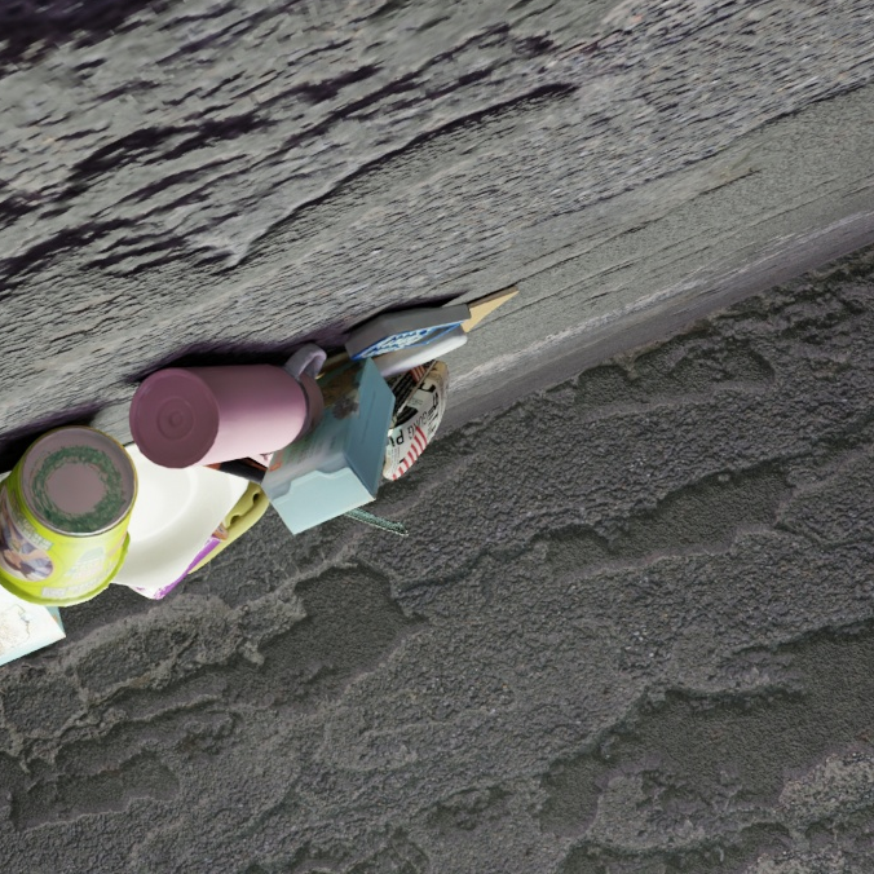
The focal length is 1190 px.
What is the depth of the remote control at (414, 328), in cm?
94.3
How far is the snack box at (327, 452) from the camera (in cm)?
95.4
